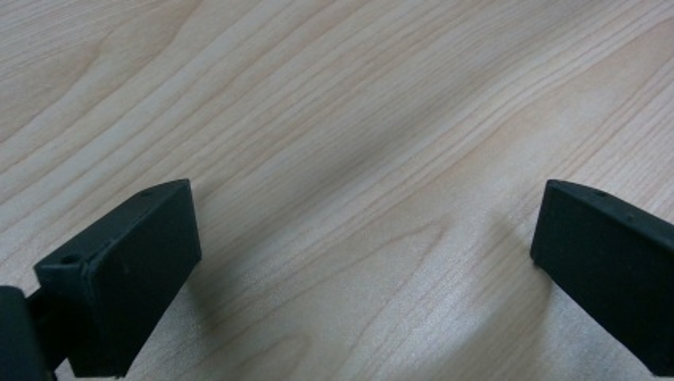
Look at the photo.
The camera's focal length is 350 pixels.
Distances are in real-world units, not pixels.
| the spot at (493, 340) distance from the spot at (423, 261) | 0.033 metres |
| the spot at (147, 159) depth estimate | 0.133 metres |
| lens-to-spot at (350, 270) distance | 0.118 metres |
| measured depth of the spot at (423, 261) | 0.119 metres |
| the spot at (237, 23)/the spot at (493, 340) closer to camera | The spot at (493, 340) |
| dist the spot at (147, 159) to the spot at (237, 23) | 0.076 metres |
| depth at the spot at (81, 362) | 0.061 metres |
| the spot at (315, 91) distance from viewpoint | 0.146 metres |
